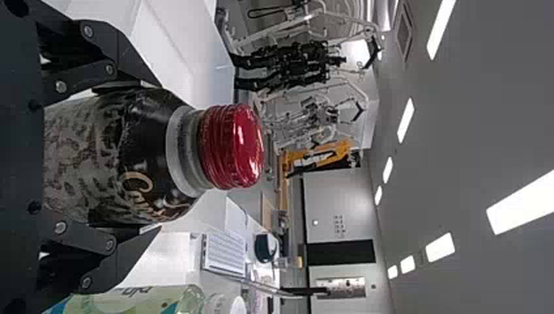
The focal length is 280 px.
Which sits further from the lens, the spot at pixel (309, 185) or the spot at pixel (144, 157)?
The spot at pixel (309, 185)
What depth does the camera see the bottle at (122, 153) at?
0.107 metres
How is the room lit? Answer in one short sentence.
The room is lit by bright rectangular ceiling lights.
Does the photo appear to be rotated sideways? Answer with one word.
Yes
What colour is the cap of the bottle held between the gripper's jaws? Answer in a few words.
Shiny dark red
